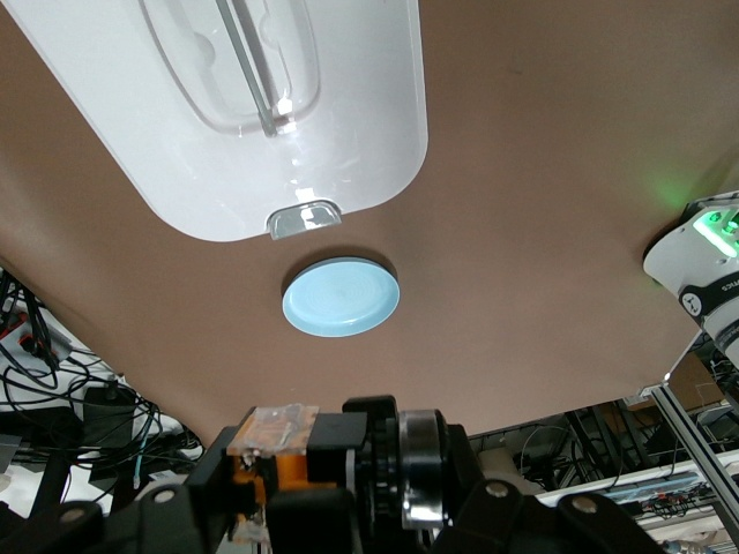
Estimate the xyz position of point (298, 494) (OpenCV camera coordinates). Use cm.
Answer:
(-2.0, 5.8, 11.9)

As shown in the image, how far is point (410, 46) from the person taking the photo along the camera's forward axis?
307 millimetres

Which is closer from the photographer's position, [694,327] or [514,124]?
[514,124]

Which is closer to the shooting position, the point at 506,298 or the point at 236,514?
the point at 236,514

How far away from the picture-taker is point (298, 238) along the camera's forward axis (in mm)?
634

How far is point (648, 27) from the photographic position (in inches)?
19.16

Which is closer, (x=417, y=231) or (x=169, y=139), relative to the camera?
(x=169, y=139)

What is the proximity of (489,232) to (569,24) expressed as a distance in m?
0.298

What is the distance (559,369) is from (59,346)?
3.452 feet

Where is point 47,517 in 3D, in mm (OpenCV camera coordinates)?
(-73, 54, 100)

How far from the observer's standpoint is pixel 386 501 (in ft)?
0.430

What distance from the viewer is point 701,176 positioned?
0.672 metres

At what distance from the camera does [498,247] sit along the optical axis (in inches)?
28.32

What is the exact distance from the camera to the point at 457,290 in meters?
0.787

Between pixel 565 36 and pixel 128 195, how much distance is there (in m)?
0.531

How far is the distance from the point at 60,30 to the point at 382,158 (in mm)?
227

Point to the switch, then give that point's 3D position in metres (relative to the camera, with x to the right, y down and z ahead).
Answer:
[289,446], at (-0.024, 0.049, 0.131)

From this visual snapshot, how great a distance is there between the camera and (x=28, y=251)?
57.1 cm
